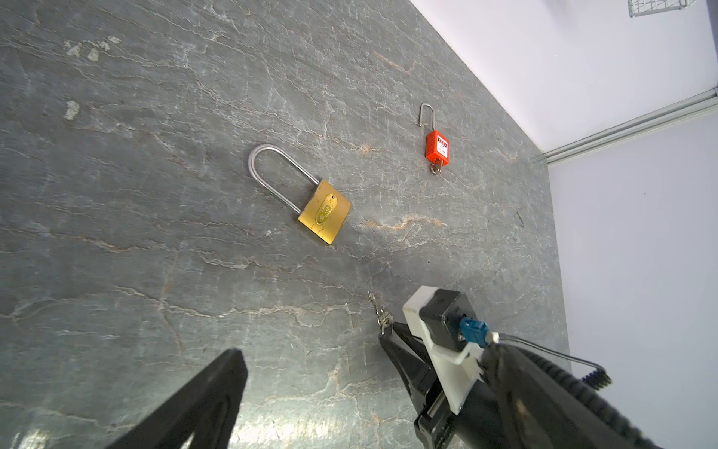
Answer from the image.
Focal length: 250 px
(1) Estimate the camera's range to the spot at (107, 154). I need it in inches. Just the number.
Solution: 7.5
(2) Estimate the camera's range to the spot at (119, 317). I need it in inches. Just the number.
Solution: 7.0
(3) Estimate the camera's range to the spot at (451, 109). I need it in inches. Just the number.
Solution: 20.2
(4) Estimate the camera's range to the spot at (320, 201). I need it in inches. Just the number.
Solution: 10.7
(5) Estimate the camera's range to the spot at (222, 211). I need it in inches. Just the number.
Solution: 9.0
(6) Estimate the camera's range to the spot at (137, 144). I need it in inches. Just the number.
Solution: 8.0
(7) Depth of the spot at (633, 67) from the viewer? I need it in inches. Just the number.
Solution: 23.1
